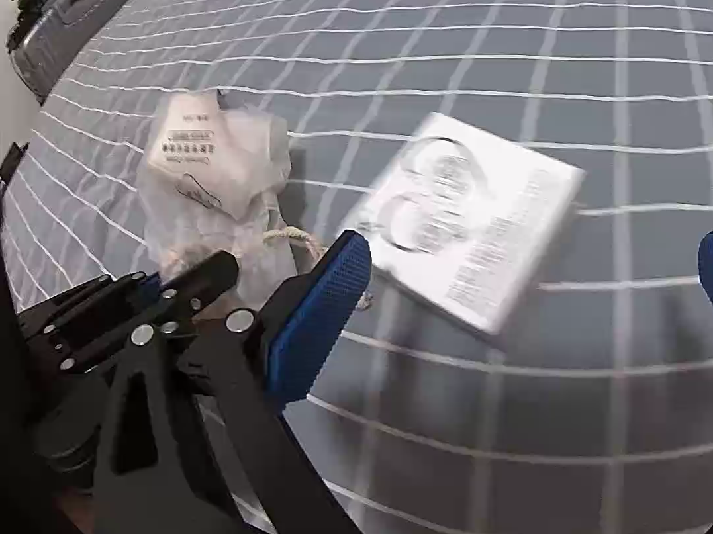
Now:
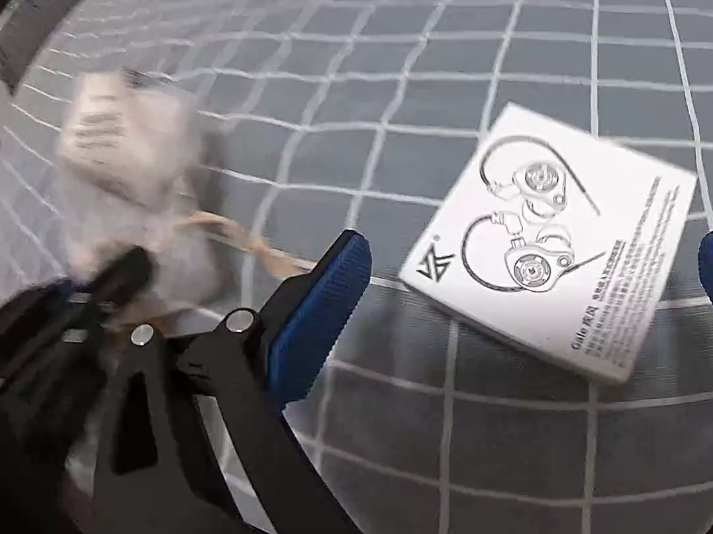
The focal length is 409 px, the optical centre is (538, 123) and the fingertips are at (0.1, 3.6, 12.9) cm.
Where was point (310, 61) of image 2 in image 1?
[306, 79]
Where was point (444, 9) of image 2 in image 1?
[422, 33]
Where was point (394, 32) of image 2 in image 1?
[378, 54]
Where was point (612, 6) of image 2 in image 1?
[570, 25]
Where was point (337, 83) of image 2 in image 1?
[327, 98]
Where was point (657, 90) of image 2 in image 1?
[598, 100]
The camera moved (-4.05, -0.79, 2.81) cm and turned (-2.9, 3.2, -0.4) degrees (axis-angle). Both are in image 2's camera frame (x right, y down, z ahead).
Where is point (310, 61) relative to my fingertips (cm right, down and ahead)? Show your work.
In image 1: (306, 79)
Lens distortion: too large to triangulate
Estimated depth ≈ 22.2 cm
Right of the camera ≈ -14.1 cm
Down from the camera ≈ -3.9 cm
From the fingertips = (right, down, depth) − fingertips = (-14.1, -3.9, 22.2) − (0.1, 3.6, 12.9) = (-14.2, -7.5, 9.3) cm
Between the fingers? no
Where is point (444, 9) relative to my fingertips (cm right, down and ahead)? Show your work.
In image 1: (422, 33)
Lens distortion: small
Without the rotation = (422, 33) rotated by (2.9, -3.2, 0.4) degrees = (396, 8)
Disparity in x = 396 − 444 = -48 px
Pixels from centre = 396 − 538 = -142 px
Depth = (focal length × move right − pixels from centre × move ahead) ÷ disparity = (409 × (-4.05) − (-142) × 2.81) ÷ (-48) = (-1656.45 − (-399.02)) ÷ (-48) = -1257.43 ÷ (-48) = 26.2 cm
Right of the camera ≈ -6.3 cm
Down from the camera ≈ -7.7 cm
From the fingertips = (right, down, depth) − fingertips = (-6.3, -7.7, 26.2) − (0.1, 3.6, 12.9) = (-6.4, -11.3, 13.3) cm
Between the fingers? no
